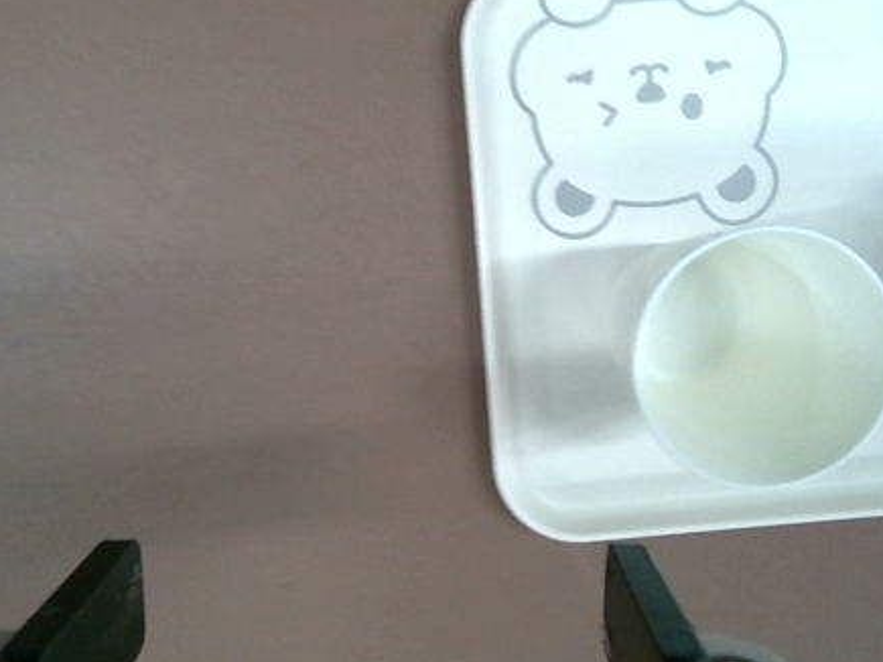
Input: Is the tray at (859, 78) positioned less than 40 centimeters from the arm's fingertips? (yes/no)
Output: Yes.
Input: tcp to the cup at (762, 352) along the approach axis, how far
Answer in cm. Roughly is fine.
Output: 14 centimeters.
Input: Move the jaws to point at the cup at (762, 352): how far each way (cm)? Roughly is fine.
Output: Right 14 centimeters / up 3 centimeters.
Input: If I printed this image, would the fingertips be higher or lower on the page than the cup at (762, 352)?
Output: Lower.
